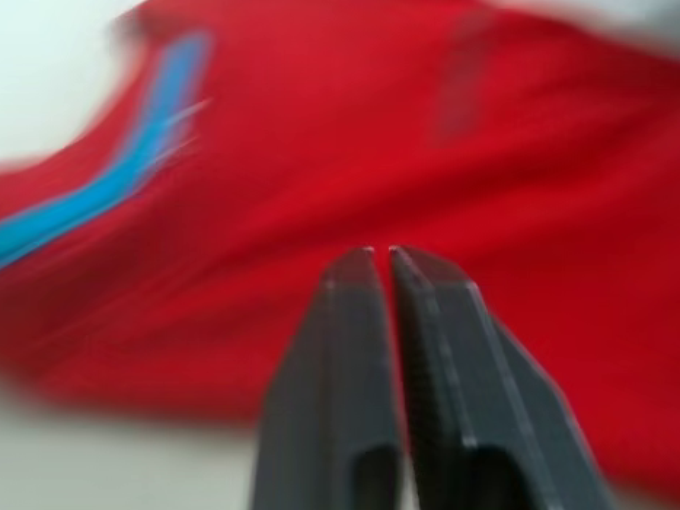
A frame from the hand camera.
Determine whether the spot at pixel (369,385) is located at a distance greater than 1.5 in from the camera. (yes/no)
yes
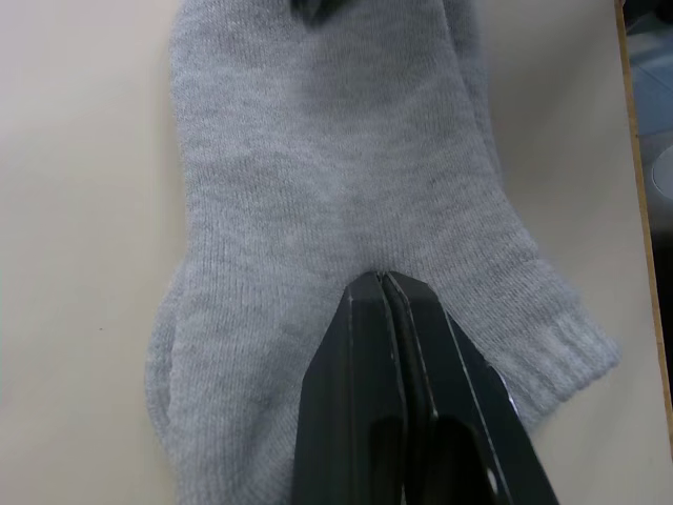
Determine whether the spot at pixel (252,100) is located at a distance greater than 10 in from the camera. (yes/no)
no
